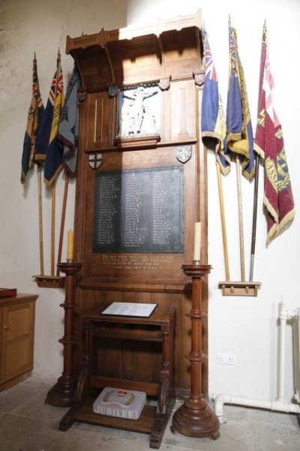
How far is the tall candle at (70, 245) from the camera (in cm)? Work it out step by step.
Endpoints: (70, 229), (69, 261)
Physical span ≈ 24.6 cm
Span in pixels = √((70 - 69)² + (261 - 229)²) = 32 px
Focal length ≈ 300 px
Distance = focal length · physical span / span in pixels = 300 · 24.6 / 32 = 230.6 cm
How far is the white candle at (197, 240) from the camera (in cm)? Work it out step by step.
Endpoints: (198, 222), (196, 263)
Physical span ≈ 27.0 cm
Span in pixels = √((198 - 196)² + (263 - 222)²) = 41 px
Distance = focal length · physical span / span in pixels = 300 · 27.0 / 41 = 197.6 cm
